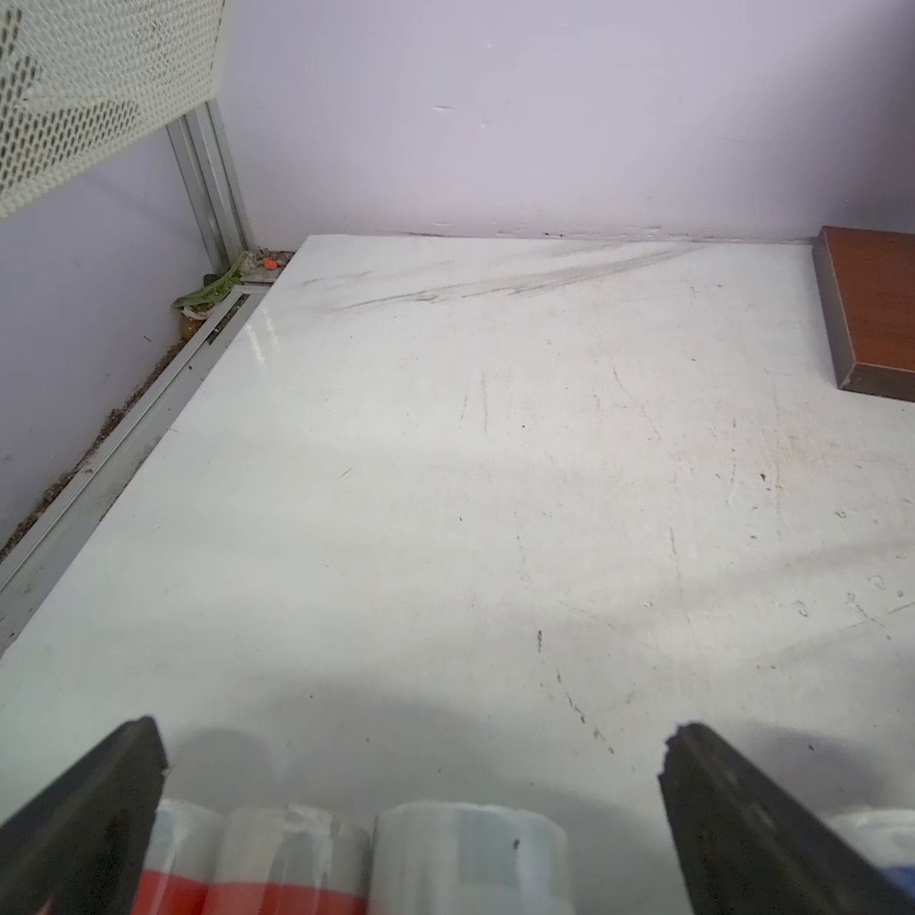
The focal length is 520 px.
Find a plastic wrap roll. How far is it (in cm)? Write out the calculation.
Pixel: (469, 865)
Opposite edges: (373, 864), (568, 864)
Apparent size = 568 - 373 = 195 px
True size ≈ 4.5 cm
Distance = focal length × true size / apparent size = 520 × 4.5 / 195 = 12.0 cm
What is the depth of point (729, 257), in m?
0.367
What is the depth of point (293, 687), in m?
0.190
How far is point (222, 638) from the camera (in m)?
0.206
